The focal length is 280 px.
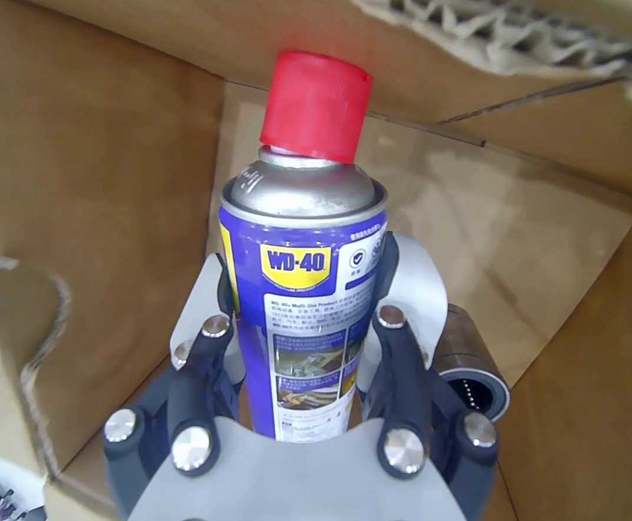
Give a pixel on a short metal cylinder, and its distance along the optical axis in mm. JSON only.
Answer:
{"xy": [470, 362], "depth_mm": 156}

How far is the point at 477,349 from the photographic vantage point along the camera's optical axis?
0.17 m

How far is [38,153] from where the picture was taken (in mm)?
87

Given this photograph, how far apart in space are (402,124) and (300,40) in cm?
12.4

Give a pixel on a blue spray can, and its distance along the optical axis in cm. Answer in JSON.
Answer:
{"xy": [302, 286], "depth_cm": 8.8}

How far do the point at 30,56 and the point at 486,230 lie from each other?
0.24 m

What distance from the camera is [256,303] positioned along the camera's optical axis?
0.10 meters

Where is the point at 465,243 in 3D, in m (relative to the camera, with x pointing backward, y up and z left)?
(-0.195, 0.011, -0.105)

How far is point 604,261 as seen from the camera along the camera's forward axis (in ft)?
0.59

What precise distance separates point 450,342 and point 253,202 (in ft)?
0.49

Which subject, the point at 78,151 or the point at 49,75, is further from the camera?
the point at 78,151

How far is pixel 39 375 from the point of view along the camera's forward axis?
0.12 metres

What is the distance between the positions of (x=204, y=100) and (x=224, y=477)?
0.614 feet

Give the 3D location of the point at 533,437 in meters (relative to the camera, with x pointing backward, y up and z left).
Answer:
(-0.197, -0.132, -0.162)

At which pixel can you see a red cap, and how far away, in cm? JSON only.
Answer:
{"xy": [315, 105], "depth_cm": 7.8}

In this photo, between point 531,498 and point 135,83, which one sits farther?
point 531,498

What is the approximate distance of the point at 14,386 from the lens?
0.358ft

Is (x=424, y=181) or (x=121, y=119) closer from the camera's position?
(x=121, y=119)

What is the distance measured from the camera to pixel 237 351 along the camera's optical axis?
0.09 metres

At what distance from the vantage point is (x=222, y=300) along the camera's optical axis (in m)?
0.10
